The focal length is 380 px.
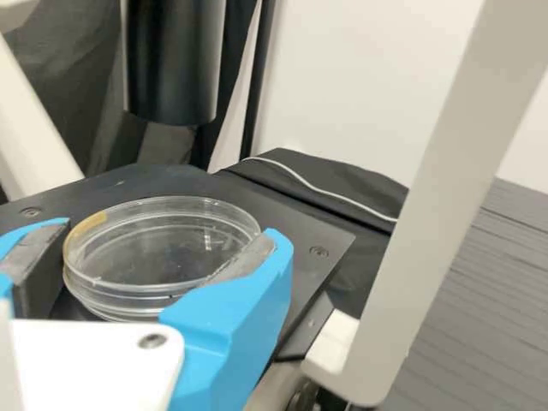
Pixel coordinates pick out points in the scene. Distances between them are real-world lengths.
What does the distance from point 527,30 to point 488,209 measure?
40.4 cm

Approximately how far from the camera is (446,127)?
129 millimetres

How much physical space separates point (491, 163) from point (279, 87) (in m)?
0.914

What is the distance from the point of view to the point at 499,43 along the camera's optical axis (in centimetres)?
11.4

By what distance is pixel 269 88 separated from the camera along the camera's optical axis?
1.007 meters

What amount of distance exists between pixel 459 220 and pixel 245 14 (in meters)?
0.956

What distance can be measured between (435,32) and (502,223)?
0.508 metres

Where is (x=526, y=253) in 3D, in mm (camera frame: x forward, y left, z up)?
(379, -247, -47)

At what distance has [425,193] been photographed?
5.54 inches

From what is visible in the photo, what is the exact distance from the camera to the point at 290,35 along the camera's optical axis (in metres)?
0.932

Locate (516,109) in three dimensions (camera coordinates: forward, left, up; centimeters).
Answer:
(11.8, -7.4, 2.9)

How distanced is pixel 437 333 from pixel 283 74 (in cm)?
83.6

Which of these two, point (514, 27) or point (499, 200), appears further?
point (499, 200)

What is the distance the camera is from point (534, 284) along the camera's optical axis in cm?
32.9

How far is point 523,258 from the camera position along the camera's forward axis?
0.369m

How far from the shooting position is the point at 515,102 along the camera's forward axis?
11.8 cm

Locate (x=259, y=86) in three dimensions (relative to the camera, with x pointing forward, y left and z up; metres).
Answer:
(1.000, 0.036, 0.308)

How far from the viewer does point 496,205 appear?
0.482m

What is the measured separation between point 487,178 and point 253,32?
958 mm
